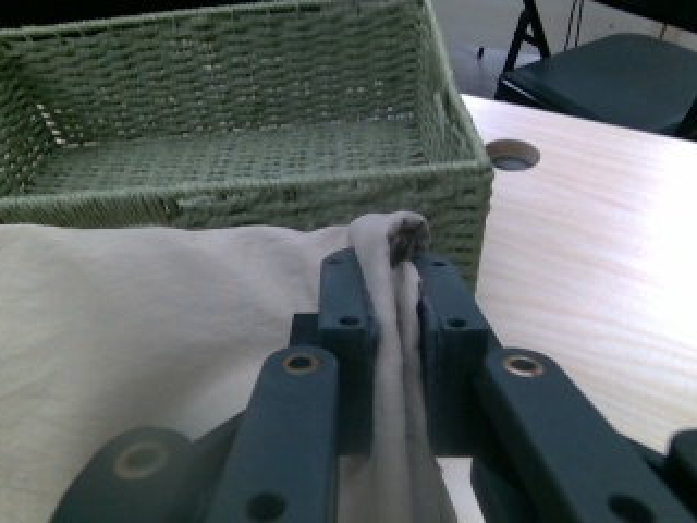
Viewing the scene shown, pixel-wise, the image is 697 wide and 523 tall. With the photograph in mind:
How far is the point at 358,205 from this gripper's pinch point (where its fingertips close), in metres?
0.11

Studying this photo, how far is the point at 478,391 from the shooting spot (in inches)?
2.91

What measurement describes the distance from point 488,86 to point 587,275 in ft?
5.76

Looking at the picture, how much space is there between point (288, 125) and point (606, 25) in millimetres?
1268

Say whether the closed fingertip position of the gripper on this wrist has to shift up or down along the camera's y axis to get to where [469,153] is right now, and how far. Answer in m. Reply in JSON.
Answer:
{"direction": "up", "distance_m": 0.058}

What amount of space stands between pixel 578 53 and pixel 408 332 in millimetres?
1190

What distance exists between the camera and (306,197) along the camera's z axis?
8.45 inches

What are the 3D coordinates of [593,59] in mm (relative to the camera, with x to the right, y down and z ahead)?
(533, -439, 1031)

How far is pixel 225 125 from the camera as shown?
0.46 m

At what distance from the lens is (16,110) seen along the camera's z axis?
425mm

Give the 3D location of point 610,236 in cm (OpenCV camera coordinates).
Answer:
(18.4, -1.8, 33.4)

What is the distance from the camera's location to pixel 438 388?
0.08 metres

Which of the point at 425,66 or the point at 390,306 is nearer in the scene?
the point at 390,306

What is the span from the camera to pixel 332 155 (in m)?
0.43

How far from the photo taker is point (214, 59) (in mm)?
419

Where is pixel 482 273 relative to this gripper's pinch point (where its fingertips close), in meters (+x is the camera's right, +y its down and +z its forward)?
(0.083, 0.002, 0.209)

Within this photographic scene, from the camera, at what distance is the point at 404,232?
0.11 meters

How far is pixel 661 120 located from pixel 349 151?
0.71 metres

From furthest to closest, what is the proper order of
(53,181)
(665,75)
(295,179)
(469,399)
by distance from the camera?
(665,75) → (53,181) → (295,179) → (469,399)

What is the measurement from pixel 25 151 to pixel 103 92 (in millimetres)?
92

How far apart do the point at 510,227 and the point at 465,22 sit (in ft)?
4.76

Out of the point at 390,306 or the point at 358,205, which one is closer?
the point at 390,306

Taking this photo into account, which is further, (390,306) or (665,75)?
(665,75)

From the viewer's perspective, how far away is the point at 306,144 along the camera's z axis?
1.473ft

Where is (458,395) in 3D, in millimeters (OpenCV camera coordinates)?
(18, 22, 77)

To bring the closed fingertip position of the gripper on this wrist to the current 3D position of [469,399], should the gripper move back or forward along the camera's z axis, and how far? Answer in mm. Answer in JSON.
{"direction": "back", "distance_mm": 35}

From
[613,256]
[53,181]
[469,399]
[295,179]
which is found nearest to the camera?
[469,399]
